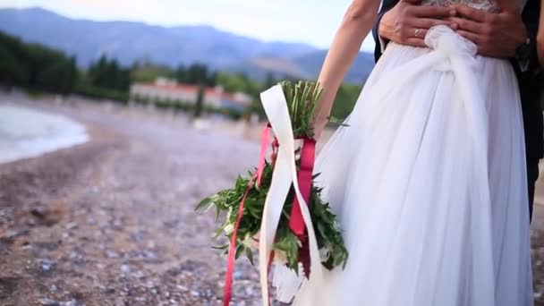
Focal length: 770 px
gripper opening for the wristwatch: 3 cm.
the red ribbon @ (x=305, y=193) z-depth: 153 cm.
